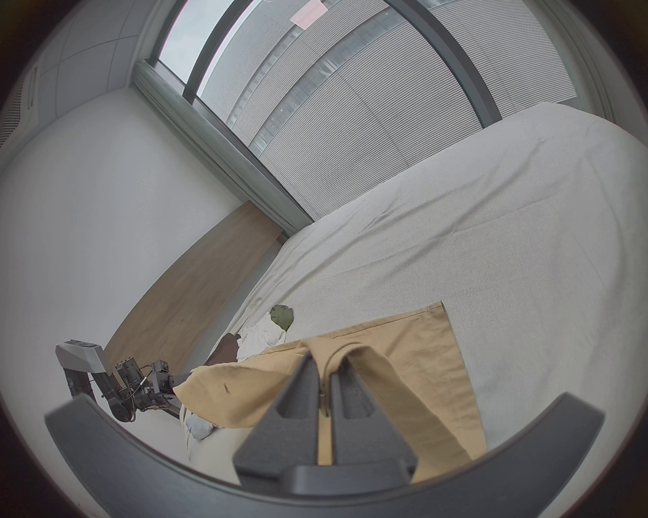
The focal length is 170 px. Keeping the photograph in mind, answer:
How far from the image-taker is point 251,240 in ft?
4.059

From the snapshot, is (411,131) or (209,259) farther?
(209,259)

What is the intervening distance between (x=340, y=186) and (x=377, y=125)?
0.458 metres

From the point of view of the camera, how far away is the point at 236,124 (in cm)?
105.3

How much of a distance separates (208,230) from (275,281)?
0.685 meters

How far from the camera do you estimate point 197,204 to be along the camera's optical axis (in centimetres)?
108.7

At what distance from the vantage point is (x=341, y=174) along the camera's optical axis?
1.087m

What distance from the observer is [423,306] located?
0.258 meters

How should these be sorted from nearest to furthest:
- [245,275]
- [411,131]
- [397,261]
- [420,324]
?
[420,324] < [397,261] < [411,131] < [245,275]

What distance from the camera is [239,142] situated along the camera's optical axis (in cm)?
112.6

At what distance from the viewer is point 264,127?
3.351 ft

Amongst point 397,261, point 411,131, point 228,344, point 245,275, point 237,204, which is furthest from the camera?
point 237,204

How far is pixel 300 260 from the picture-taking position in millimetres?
844

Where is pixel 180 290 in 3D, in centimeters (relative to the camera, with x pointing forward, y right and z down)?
(82.4, -81.2, 17.7)

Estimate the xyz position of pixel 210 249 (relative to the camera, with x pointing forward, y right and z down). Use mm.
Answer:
(1019, -728, -65)

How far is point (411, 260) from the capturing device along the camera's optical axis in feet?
1.139

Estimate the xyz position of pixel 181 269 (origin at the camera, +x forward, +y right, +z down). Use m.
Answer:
(0.863, -0.837, 0.058)

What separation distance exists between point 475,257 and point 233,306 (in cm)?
117.1

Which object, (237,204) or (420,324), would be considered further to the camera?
(237,204)

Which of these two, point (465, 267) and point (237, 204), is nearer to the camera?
point (465, 267)

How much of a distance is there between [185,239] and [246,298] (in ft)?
1.858

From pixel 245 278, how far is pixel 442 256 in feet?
3.675

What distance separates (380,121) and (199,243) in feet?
4.314
